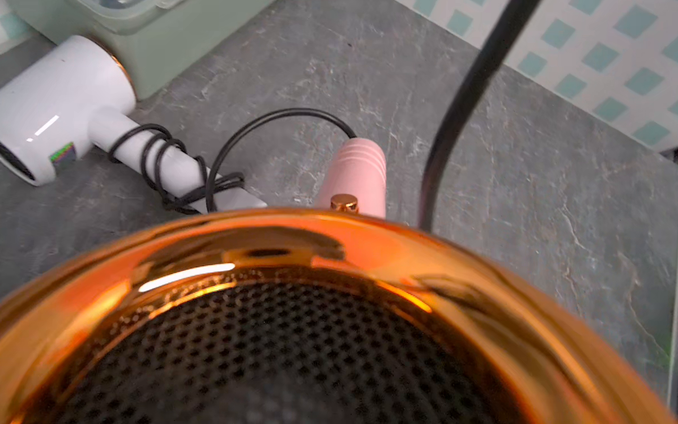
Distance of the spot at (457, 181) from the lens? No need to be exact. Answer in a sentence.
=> It's 44 cm away.
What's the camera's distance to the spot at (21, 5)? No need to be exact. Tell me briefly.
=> 34 cm from the camera.
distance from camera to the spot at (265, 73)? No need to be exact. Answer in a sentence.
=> Its depth is about 44 cm.
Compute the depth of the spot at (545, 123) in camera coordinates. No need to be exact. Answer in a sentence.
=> That's 54 cm.
